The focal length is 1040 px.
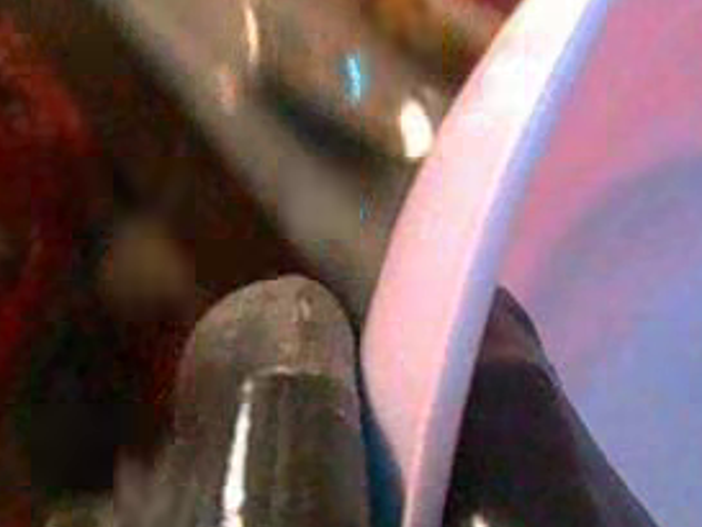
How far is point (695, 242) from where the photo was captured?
0.126 meters

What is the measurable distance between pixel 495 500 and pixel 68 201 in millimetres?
974

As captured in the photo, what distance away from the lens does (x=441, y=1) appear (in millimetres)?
939

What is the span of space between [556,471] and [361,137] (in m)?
0.533

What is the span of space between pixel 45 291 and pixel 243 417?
102.9cm

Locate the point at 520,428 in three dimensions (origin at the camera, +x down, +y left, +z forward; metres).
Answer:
(0.010, -0.010, 0.065)

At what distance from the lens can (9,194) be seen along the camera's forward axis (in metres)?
0.943

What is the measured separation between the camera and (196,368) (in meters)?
0.075

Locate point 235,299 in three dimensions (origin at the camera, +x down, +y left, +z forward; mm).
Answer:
(3, 10, 85)

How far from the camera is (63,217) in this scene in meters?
0.997

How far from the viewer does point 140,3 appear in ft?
1.881

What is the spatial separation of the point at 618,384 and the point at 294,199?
360 millimetres

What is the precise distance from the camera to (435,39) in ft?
3.123

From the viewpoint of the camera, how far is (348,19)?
3.149ft

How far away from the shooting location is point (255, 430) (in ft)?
0.213

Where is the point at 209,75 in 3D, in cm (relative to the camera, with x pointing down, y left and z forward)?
(-9.9, 7.5, 54.0)
